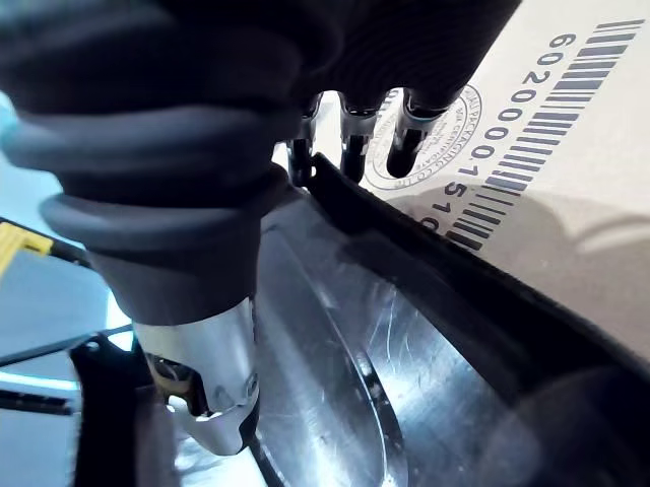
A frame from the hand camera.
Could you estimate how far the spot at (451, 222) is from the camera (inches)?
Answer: 5.9
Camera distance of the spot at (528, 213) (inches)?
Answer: 4.9
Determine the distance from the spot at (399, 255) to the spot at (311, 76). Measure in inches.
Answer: 3.9
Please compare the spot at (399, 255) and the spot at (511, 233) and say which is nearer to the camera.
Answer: spot at (511, 233)
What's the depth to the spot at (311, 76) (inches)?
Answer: 2.6
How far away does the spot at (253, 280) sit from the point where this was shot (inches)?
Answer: 2.7
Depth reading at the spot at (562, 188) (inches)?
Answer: 4.7
